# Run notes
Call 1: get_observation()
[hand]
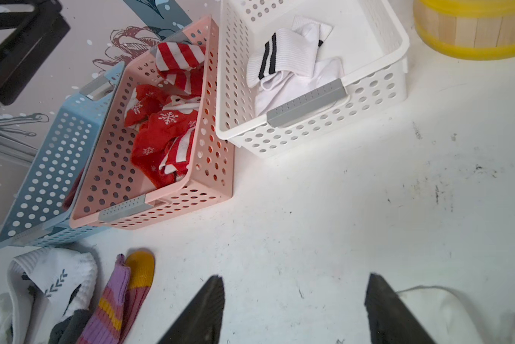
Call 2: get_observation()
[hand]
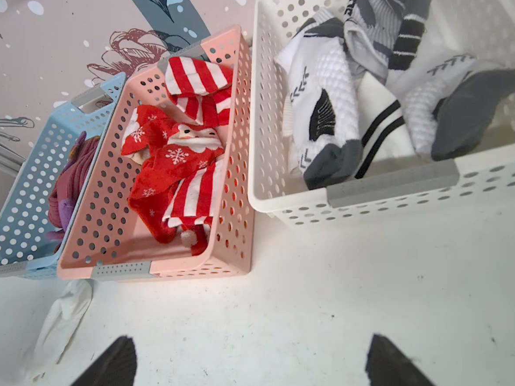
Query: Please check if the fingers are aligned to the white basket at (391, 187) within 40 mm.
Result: no
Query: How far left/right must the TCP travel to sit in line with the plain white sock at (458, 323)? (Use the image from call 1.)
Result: 121 mm right
